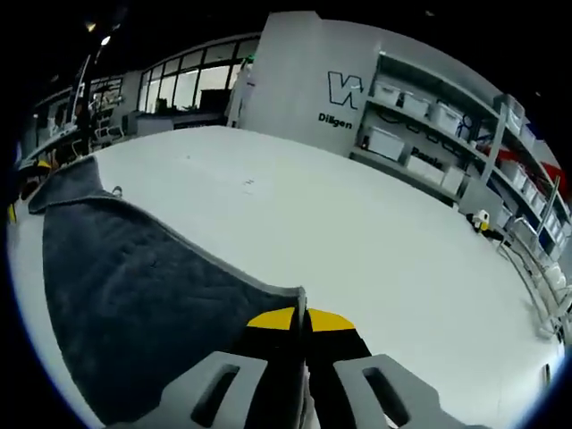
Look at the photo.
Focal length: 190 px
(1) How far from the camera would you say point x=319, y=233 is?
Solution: About 211 millimeters from the camera.
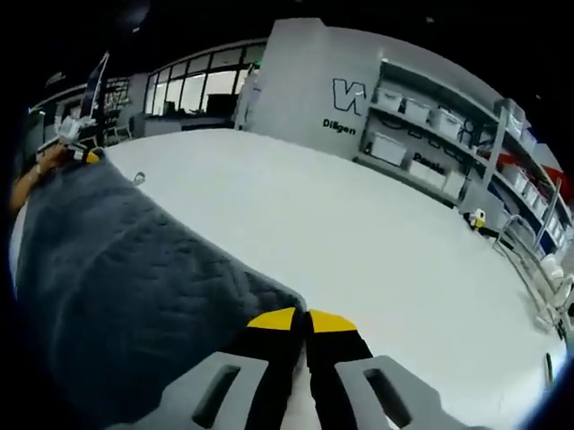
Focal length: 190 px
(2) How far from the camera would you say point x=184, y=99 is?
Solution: About 3540 millimeters from the camera.
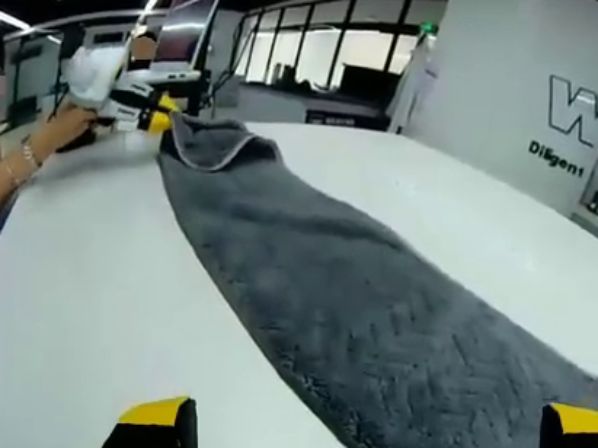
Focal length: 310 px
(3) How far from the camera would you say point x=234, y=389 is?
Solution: About 141 millimeters from the camera.
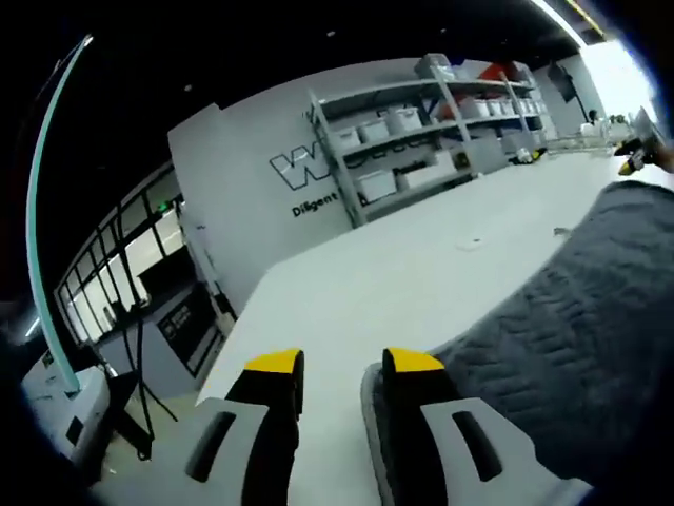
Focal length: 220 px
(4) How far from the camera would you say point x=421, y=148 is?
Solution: About 2572 millimeters from the camera.
